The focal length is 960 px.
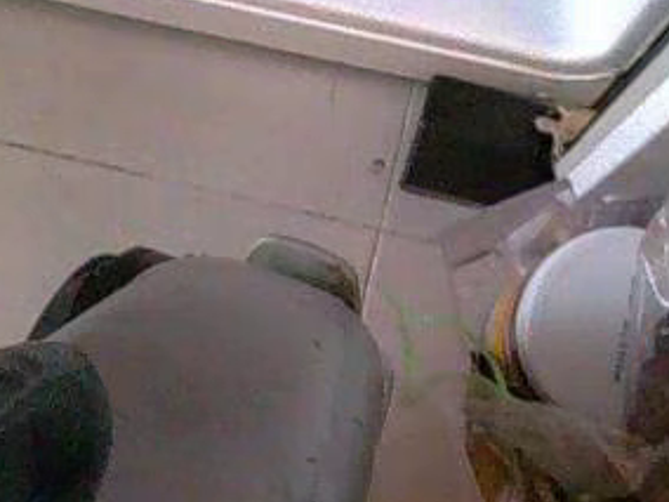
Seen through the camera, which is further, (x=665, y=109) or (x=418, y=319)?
(x=418, y=319)

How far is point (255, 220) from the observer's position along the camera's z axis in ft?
1.876

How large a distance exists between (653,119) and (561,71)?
0.494 feet

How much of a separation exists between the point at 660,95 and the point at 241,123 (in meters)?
0.291

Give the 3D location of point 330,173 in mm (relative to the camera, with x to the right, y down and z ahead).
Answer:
(-2, -46, 573)

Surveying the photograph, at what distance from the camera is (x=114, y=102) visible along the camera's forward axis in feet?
1.916

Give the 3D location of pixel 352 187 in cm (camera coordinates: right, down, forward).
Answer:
(1.1, -3.8, 57.1)

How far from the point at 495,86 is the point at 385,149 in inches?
3.04

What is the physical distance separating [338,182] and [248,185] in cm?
5.3

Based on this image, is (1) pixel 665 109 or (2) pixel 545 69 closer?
(1) pixel 665 109

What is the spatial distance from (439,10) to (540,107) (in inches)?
3.32

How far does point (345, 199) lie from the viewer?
0.571 metres

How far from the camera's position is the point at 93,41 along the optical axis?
23.10 inches

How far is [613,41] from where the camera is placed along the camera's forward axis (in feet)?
1.510

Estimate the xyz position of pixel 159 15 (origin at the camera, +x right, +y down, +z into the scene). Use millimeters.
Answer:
(-99, -133, 552)

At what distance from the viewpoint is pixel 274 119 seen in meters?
0.577

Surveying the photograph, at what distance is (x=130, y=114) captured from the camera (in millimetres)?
583

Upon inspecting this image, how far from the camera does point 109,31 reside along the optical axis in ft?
1.925

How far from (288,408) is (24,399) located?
67 mm

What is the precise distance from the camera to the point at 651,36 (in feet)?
1.421
